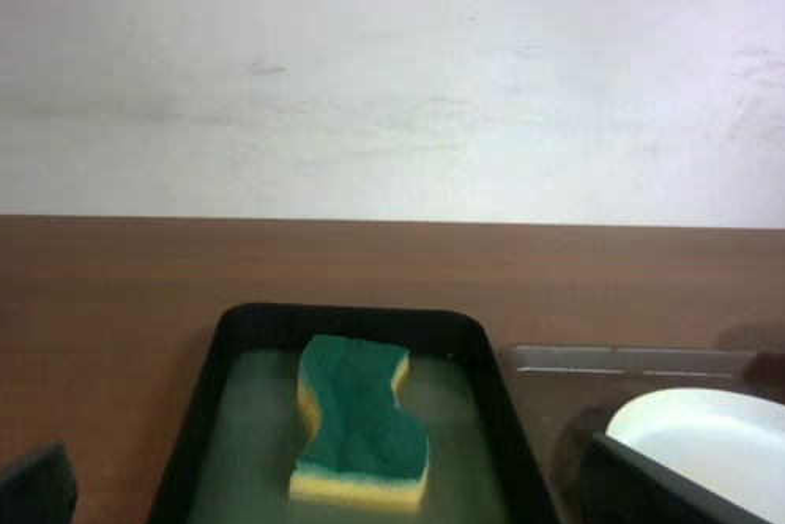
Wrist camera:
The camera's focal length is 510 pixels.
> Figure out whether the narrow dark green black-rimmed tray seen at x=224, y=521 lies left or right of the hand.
Left
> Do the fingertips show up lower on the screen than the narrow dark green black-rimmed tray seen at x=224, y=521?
No
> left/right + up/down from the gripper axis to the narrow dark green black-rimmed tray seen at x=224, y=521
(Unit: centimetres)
5.3 cm left, 15.2 cm down
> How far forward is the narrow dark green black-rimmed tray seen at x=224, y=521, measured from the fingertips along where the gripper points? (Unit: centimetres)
11.1 cm
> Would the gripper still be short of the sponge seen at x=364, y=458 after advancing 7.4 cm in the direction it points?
Yes
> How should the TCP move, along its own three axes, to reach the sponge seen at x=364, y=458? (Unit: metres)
0.019 m right, 0.126 m down, 0.129 m forward
